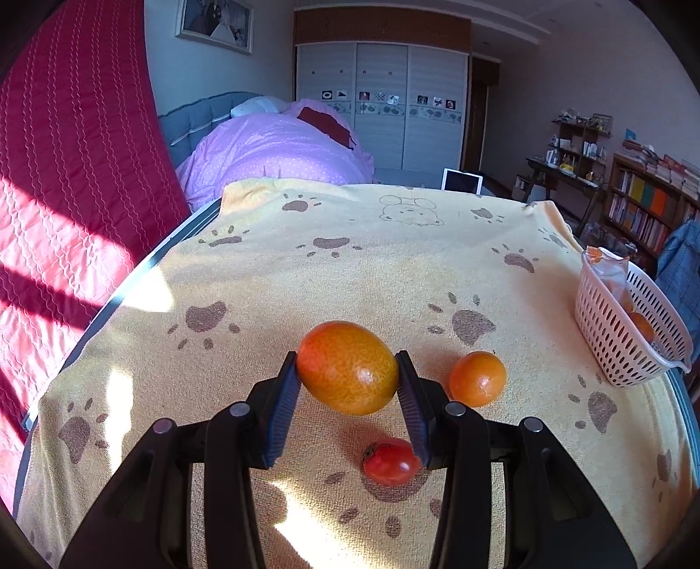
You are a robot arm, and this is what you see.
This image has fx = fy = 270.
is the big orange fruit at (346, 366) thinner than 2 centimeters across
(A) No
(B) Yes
A
